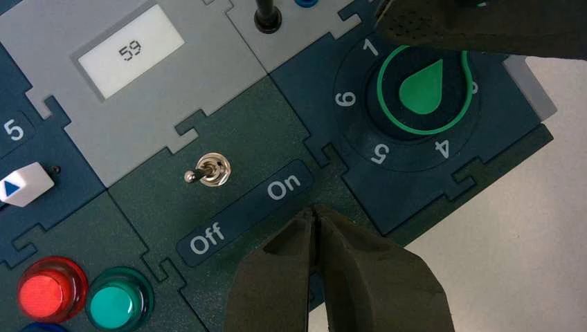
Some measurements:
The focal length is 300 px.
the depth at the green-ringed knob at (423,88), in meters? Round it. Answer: 0.13 m
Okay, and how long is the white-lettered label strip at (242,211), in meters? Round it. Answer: 0.08 m
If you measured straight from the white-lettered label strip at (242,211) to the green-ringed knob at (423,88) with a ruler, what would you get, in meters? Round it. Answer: 0.10 m
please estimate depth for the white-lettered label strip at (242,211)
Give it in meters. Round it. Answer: 0.15 m
